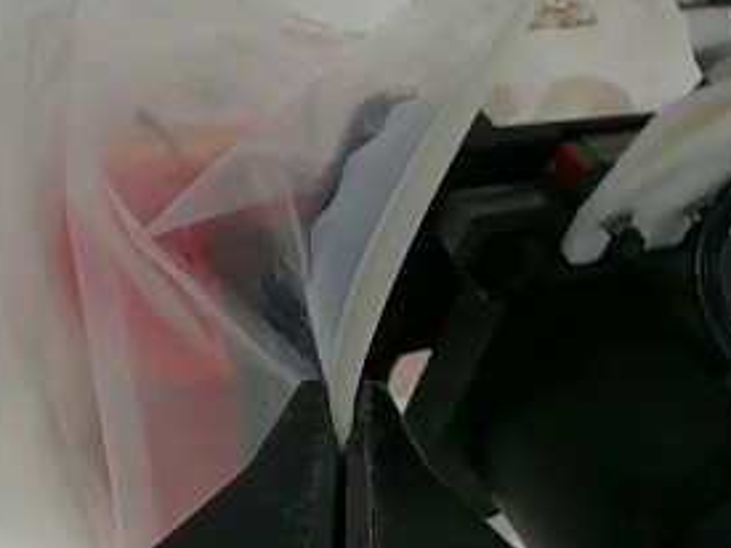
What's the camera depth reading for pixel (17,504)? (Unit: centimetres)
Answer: 32.9
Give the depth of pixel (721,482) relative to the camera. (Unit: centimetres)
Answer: 16.5
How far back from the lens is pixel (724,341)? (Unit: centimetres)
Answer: 17.9
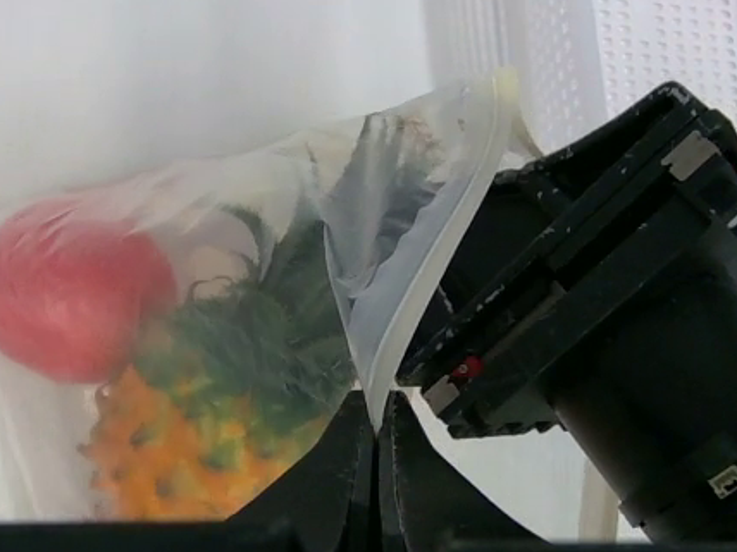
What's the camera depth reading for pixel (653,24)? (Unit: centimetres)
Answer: 48.3
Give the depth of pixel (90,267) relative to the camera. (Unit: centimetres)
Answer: 33.0
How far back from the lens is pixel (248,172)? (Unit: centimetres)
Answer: 37.0
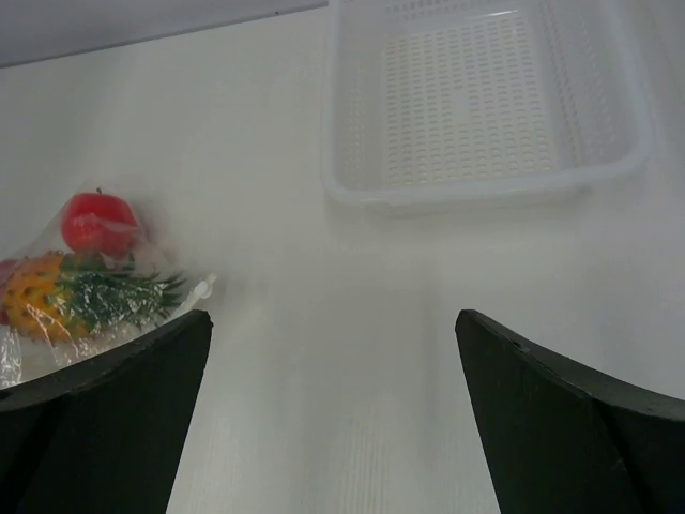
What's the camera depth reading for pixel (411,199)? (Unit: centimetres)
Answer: 34.7
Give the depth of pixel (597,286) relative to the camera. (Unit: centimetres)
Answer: 37.6
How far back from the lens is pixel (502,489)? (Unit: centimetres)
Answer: 11.0
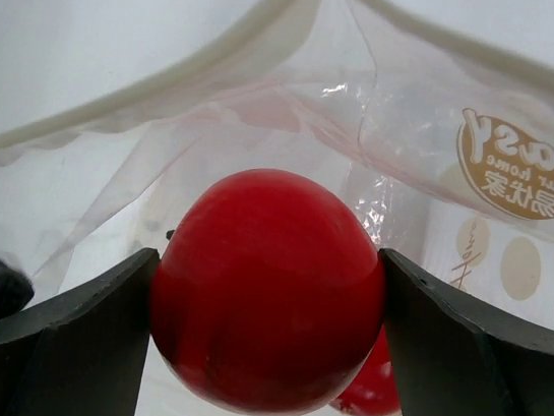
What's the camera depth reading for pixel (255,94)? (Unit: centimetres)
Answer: 29.5
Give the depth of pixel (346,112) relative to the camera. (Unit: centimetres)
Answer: 28.3
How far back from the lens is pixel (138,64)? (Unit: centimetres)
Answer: 30.6
